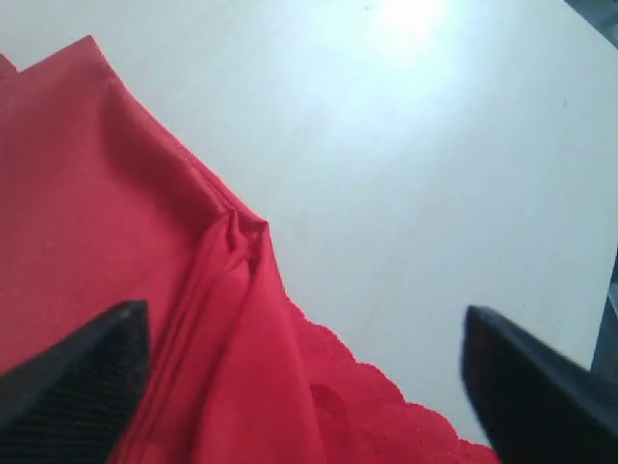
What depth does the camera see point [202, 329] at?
Maybe 23.0 cm.

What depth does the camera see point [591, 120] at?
Maybe 45.4 cm.

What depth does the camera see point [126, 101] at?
Maybe 25.2 cm.

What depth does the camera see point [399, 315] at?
Maybe 30.2 cm.

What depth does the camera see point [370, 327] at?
Maybe 29.0 cm.

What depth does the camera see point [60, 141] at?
Maybe 23.3 cm.

